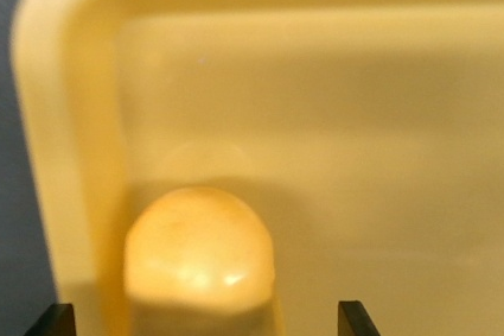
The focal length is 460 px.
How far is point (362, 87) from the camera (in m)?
0.173
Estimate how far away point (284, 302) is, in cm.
20.2
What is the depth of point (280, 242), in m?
0.192
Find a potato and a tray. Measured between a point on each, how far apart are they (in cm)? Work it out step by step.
Potato: pixel (198, 285), depth ≈ 15.4 cm
Tray: pixel (388, 107), depth ≈ 17.6 cm
Difference in the image plane ≈ 9.4 cm
Depth difference = 17.6 - 15.4 = 2.2 cm
Total distance = sqrt(difference in the image plane^2 + depth difference^2) = sqrt(9.4^2 + 2.2^2) = 9.7 cm
